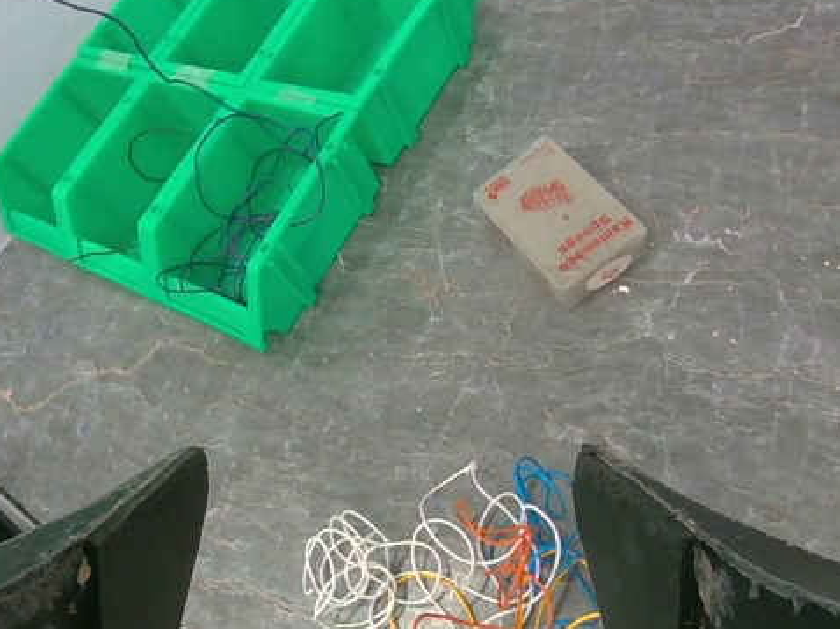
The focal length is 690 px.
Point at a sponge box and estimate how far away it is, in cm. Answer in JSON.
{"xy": [543, 201], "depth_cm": 46.4}
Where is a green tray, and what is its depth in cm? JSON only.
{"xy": [340, 51], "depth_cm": 59.8}
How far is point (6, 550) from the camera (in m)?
0.092
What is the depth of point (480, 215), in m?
0.512
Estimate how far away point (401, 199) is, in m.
0.545
